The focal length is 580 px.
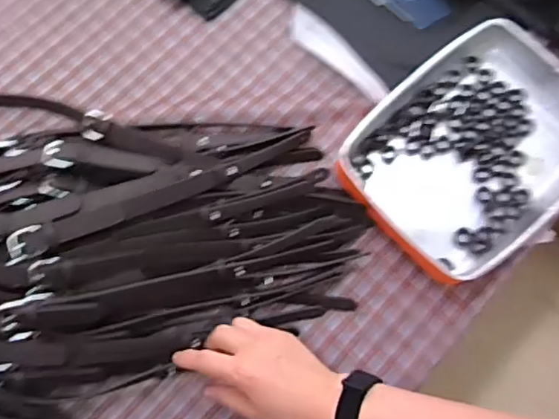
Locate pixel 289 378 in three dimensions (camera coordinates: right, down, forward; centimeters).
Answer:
(0.8, 14.1, 48.5)

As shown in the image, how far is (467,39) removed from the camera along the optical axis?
2.098 feet

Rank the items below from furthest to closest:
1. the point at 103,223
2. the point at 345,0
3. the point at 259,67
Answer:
the point at 345,0, the point at 259,67, the point at 103,223

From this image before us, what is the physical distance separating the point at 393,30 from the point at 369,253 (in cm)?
32.4

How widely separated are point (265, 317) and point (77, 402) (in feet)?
0.659

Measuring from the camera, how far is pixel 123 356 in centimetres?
53.0

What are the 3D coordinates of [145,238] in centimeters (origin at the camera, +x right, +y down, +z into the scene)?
(-13.2, 2.8, 56.3)

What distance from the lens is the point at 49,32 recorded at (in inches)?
26.57

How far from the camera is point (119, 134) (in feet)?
1.941

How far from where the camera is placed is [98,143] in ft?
1.913

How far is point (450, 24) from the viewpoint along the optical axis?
28.60 inches

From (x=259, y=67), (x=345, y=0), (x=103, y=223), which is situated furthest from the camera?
(x=345, y=0)

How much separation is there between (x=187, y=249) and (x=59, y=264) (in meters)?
0.120

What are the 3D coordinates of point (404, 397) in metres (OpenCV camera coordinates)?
(0.095, 0.144, 0.449)

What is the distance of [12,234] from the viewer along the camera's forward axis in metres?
0.535

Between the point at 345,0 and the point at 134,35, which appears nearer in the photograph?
the point at 134,35

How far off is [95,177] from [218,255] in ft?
0.481

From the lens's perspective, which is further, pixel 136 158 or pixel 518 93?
pixel 518 93

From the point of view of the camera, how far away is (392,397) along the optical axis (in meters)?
0.453

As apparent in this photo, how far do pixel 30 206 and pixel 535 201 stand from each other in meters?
0.520

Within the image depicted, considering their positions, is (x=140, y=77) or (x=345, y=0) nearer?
(x=140, y=77)

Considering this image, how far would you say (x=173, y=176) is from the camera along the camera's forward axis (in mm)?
585

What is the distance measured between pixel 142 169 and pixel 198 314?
15.9cm
